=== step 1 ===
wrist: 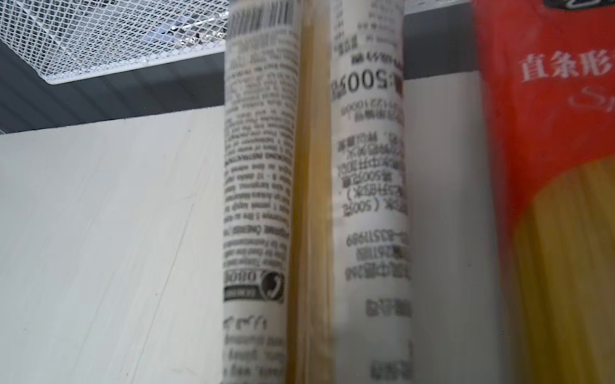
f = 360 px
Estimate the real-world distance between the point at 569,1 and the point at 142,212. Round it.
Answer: My estimate is 9 inches.
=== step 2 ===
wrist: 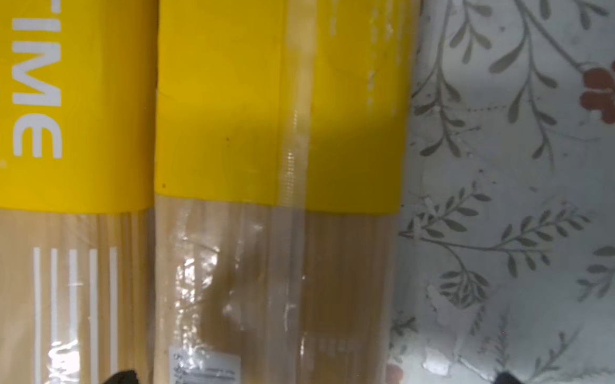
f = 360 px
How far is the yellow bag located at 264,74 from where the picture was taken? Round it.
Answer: About 4 inches from the camera.
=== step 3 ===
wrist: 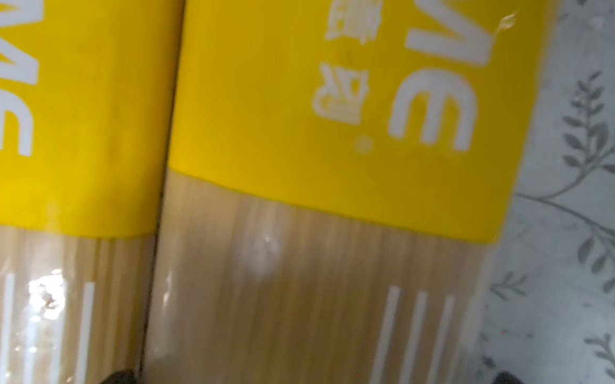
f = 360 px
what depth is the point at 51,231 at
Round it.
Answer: The depth is 3 inches.
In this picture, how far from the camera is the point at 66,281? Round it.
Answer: Roughly 3 inches from the viewpoint.
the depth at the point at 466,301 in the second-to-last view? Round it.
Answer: Depth: 5 inches.
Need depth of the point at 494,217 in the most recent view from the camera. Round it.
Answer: Around 3 inches.
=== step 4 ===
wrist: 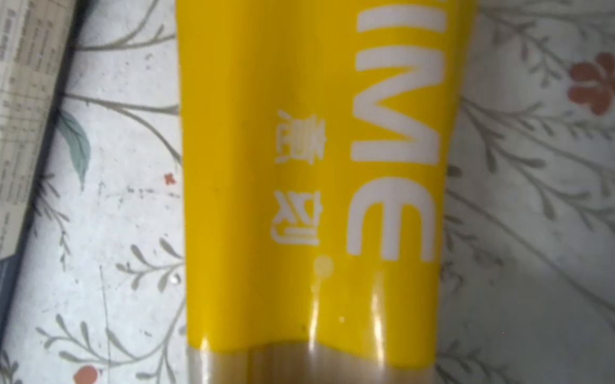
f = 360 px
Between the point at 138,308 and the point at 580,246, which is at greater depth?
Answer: I'd go with the point at 138,308.
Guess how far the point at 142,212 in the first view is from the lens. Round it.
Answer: Approximately 8 inches.
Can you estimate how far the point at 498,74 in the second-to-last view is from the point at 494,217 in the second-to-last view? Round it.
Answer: About 1 inch.
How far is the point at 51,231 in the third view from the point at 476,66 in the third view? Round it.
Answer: Approximately 4 inches.
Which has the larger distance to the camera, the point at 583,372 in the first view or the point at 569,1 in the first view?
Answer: The point at 569,1 in the first view is deeper.
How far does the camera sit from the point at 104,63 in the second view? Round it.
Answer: 4 inches from the camera.
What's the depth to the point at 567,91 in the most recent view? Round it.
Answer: Close to 3 inches.
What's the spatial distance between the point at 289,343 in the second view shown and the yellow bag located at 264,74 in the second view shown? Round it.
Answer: ~3 inches
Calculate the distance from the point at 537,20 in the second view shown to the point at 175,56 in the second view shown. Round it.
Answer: 4 inches
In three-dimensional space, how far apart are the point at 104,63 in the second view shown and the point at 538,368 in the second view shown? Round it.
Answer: Estimated: 7 inches.
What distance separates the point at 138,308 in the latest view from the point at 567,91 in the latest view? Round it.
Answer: Best guess: 5 inches.
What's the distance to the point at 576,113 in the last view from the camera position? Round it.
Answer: Roughly 3 inches from the viewpoint.
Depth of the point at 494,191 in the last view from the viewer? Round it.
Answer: Maybe 4 inches.
